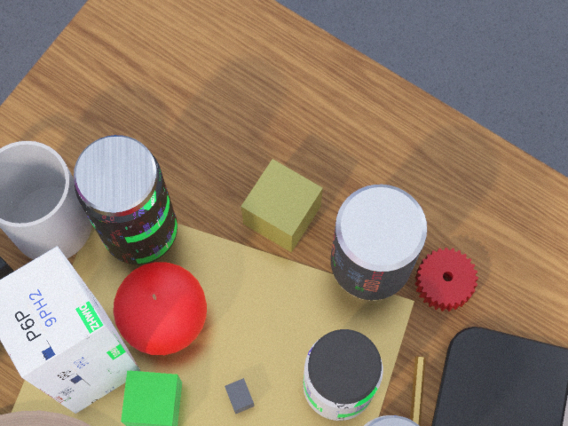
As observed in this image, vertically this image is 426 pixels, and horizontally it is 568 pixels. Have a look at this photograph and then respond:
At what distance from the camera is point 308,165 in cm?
99.1

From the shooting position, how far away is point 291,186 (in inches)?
36.58

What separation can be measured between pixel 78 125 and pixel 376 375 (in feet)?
1.26

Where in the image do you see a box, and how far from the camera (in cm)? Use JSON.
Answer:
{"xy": [60, 333], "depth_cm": 73.8}

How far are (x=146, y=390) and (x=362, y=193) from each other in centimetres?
24.3

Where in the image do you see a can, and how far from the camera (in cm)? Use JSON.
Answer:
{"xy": [377, 241], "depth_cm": 85.1}

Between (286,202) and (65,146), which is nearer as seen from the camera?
(286,202)

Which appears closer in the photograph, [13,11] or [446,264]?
[446,264]

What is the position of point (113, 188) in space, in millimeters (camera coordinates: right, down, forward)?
(-132, -19, 820)

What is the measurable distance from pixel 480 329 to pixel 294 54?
12.51 inches

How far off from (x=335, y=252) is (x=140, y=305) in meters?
0.17

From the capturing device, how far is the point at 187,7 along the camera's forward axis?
1042 millimetres

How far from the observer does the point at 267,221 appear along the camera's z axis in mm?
919

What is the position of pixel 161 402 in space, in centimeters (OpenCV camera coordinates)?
(-10.1, 15.7, 87.9)

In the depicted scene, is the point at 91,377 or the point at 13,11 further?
the point at 13,11

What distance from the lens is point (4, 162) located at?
895mm

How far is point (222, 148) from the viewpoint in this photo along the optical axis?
1.00 m

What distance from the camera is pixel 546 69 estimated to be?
1.84 metres

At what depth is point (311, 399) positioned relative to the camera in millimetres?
875
